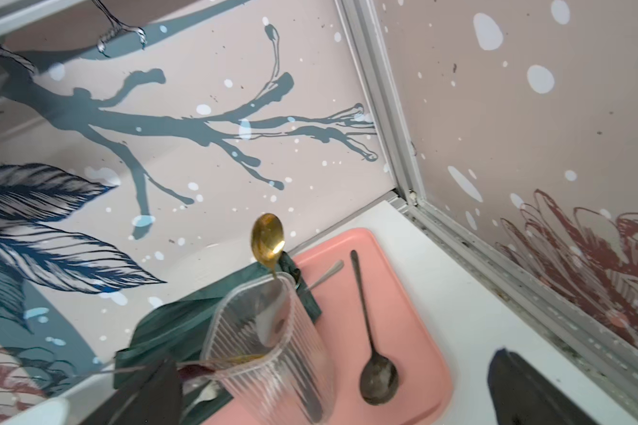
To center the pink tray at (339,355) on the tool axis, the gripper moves 0.1 in to the right and 8.7 in down.
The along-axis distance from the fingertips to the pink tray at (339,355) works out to 6.7 in.
